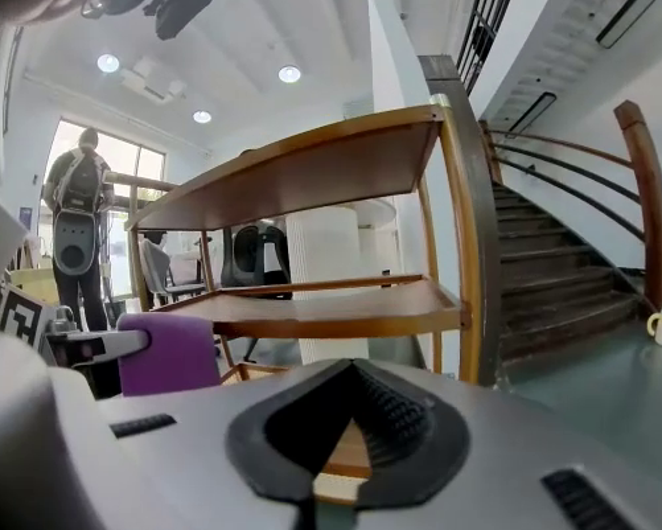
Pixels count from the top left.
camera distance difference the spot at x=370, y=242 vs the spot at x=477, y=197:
91 cm.
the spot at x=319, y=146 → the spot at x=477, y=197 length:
54 cm.
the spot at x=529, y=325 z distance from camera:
59 cm.
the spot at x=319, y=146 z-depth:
20 cm.
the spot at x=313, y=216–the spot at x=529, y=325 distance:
100 cm.
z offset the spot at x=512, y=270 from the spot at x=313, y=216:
26 cm.
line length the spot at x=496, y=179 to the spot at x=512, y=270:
208 cm.
